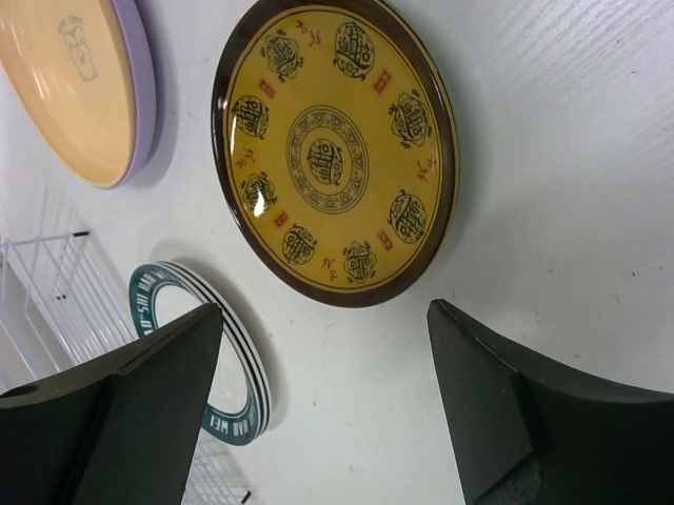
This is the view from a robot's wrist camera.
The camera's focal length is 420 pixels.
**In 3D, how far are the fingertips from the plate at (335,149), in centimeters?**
~9.0 cm

